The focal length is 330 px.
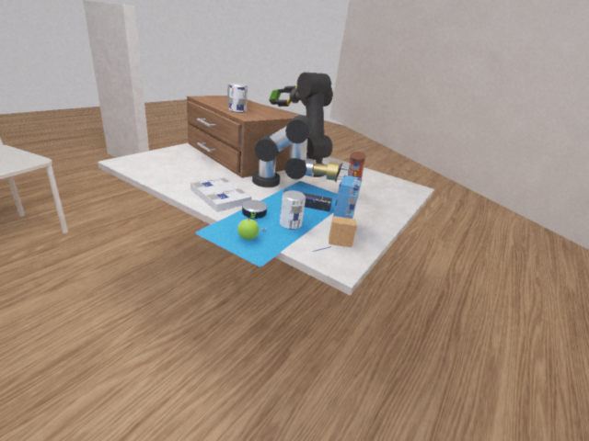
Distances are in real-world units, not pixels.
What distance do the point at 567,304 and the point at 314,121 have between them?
1901mm

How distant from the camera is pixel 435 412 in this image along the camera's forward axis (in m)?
1.273

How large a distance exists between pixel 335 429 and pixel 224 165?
114.7 centimetres

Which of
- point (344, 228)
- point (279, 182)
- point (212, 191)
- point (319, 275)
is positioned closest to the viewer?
point (319, 275)

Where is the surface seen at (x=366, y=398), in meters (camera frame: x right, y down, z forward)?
(0.285, 0.702, 1.292)

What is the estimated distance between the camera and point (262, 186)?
4.380 feet

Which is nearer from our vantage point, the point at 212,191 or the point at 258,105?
the point at 212,191

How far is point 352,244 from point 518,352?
1.223m

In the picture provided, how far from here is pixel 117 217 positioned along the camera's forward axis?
222.7cm

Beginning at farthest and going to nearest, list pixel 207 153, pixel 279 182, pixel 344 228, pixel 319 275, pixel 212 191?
1. pixel 207 153
2. pixel 279 182
3. pixel 212 191
4. pixel 344 228
5. pixel 319 275

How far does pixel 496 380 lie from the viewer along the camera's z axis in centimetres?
143.7

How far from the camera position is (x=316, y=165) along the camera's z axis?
1324 millimetres

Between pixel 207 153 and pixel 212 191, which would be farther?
pixel 207 153

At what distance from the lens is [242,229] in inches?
37.58

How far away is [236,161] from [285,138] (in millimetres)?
250

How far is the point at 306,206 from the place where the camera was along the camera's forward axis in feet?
4.014

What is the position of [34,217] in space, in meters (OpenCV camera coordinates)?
(-1.674, -0.021, 2.109)

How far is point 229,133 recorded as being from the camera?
4.480ft

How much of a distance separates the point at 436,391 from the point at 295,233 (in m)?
0.935

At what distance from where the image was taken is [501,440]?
1209 mm

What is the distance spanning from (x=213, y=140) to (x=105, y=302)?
92.7 centimetres

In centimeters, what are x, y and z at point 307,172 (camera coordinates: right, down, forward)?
(5.4, -19.6, 132.6)

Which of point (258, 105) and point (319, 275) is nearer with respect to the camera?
point (319, 275)
